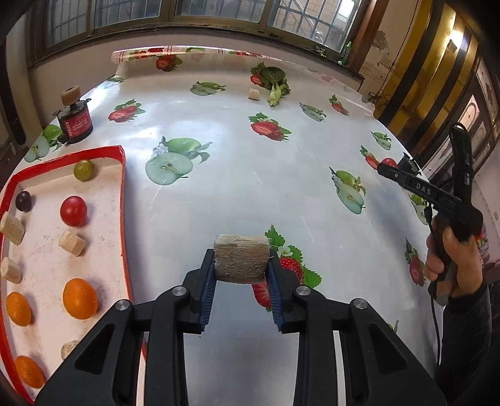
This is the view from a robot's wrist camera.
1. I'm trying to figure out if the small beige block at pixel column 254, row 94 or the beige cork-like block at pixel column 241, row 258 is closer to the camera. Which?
the beige cork-like block
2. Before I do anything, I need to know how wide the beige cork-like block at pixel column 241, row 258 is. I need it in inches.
approx. 1.2 inches
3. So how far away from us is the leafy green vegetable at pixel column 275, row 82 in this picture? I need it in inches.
approx. 16.4 inches
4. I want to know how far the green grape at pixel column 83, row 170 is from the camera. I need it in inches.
approx. 6.7 inches
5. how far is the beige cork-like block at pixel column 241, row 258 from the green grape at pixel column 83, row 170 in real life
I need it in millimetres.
approx. 211 millimetres
